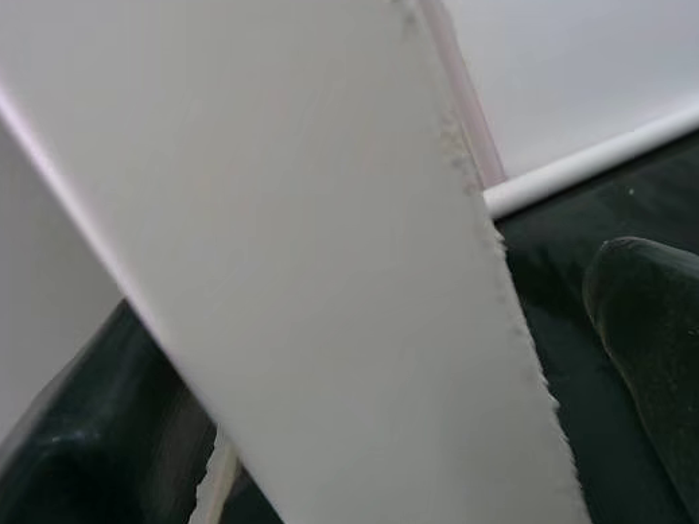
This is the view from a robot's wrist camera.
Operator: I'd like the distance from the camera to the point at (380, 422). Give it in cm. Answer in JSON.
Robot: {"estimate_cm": 6.5}
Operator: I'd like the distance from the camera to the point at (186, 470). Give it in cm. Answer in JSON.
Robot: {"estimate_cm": 6.9}
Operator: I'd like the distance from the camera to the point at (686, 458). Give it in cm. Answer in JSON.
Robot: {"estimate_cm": 7.0}
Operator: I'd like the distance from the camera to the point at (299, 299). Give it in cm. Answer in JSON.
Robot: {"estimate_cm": 6.0}
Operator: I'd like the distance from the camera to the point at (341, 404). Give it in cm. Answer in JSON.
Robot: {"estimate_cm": 6.4}
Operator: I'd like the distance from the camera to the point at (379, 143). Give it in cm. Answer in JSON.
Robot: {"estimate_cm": 5.6}
